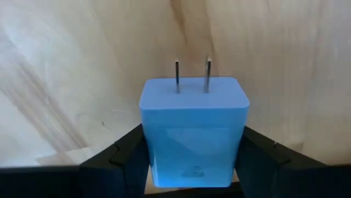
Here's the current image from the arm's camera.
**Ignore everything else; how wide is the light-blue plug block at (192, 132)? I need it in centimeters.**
4.4 centimeters

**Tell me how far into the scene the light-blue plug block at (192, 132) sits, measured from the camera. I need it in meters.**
0.079 meters

